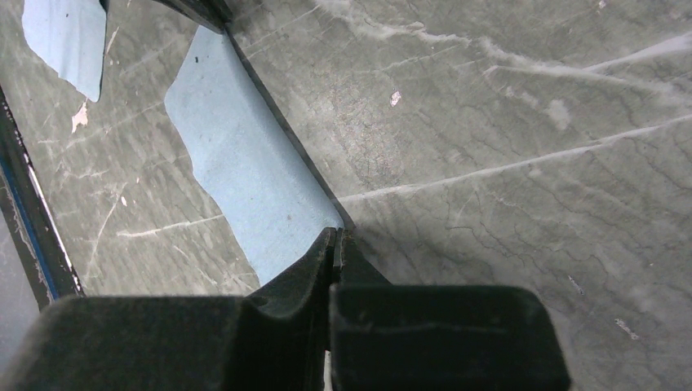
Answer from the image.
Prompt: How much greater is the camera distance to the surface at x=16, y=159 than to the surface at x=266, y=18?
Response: 0.211 meters.

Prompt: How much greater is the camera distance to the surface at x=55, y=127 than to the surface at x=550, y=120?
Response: 0.199 meters.

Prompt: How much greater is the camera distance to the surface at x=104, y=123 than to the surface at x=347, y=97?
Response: 0.113 meters.

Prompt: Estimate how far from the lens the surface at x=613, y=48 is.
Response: 0.096 meters.

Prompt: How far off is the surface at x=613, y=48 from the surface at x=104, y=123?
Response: 0.301 meters.

